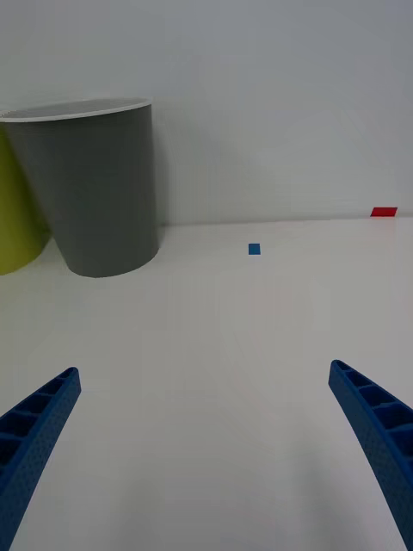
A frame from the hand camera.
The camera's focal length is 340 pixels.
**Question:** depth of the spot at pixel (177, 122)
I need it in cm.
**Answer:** Around 55.7 centimetres.

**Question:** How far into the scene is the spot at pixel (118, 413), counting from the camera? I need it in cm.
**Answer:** Around 31.5 centimetres.

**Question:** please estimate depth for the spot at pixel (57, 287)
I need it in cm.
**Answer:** 50.2 centimetres from the camera.

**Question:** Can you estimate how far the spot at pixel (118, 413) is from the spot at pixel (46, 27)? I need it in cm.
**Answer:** Somewhere around 54.4 centimetres.

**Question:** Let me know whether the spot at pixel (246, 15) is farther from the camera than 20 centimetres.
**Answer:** Yes

